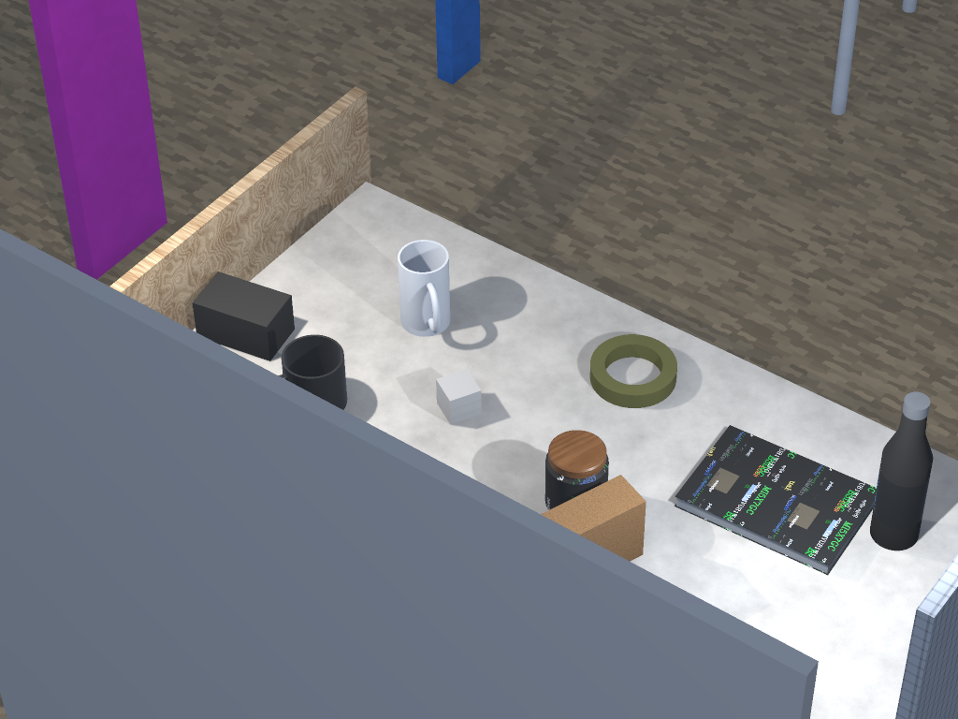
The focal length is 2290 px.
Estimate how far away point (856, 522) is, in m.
2.813
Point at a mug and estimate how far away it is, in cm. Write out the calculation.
Pixel: (316, 367)
Edges: (285, 346), (345, 378)
Size in pixels = √((345 − 285)² + (378 − 346)²) = 68 px
Real size ≈ 9.2 cm
Depth = focal length × real size / size in pixels = 2290 × 9.2 / 68 = 309.8 cm
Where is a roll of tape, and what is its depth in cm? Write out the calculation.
Pixel: (633, 392)
Edges: (590, 371), (676, 371)
Size in pixels = 676 − 590 = 86 px
Real size ≈ 11.3 cm
Depth = focal length × real size / size in pixels = 2290 × 11.3 / 86 = 300.9 cm
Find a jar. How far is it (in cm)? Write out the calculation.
Pixel: (573, 466)
Edges: (577, 430), (577, 495)
Size in pixels = 495 − 430 = 65 px
Real size ≈ 8.3 cm
Depth = focal length × real size / size in pixels = 2290 × 8.3 / 65 = 292.4 cm
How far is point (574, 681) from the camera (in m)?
2.201
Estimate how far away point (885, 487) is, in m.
2.743
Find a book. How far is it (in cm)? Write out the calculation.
Pixel: (777, 499)
Edges: (700, 463), (855, 533)
Size in pixels = √((855 − 700)² + (533 − 463)²) = 170 px
Real size ≈ 21.5 cm
Depth = focal length × real size / size in pixels = 2290 × 21.5 / 170 = 289.6 cm
